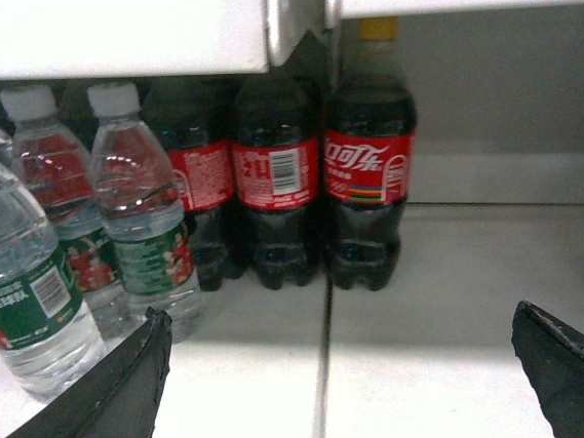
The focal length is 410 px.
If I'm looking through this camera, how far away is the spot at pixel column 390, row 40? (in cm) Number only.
35.0
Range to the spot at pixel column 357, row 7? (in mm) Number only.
127
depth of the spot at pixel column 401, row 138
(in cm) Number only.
32.8
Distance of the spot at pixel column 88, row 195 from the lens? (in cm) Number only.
31.5
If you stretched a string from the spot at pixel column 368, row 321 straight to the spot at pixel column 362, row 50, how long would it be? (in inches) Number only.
9.4
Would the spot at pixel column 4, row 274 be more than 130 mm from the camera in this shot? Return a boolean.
true
